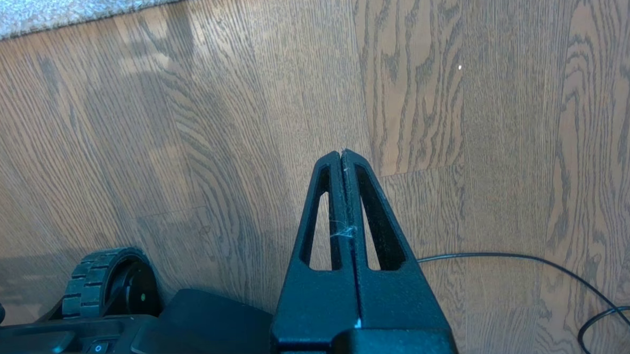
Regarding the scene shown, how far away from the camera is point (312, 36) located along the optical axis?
0.411 meters

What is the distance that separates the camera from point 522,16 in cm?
40.1

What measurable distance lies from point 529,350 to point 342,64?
24.58 inches

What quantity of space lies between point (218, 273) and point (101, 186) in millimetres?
221

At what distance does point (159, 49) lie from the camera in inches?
16.51

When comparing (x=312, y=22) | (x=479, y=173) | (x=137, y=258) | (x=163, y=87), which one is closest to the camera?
(x=312, y=22)

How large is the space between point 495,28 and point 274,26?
0.263 m

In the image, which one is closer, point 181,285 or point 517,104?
point 517,104

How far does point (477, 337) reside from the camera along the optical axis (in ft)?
2.024

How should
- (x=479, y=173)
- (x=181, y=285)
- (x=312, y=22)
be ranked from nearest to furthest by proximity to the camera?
1. (x=312, y=22)
2. (x=479, y=173)
3. (x=181, y=285)

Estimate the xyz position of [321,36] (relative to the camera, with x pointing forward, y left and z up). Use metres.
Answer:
(0.410, -0.007, 0.169)

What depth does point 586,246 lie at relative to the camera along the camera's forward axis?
1.771ft

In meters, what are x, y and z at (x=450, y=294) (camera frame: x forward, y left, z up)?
(0.575, -0.227, -0.197)

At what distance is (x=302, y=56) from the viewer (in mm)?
421

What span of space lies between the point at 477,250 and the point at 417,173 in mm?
173

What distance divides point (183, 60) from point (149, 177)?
0.579ft

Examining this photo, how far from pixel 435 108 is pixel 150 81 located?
36.8 cm

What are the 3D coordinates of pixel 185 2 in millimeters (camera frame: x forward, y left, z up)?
(397, 151, 203)

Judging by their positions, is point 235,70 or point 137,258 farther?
point 137,258

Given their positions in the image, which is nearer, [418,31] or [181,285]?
[418,31]

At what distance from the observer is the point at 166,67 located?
0.428 meters

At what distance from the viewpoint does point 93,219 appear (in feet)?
1.713

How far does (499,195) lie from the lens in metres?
0.497
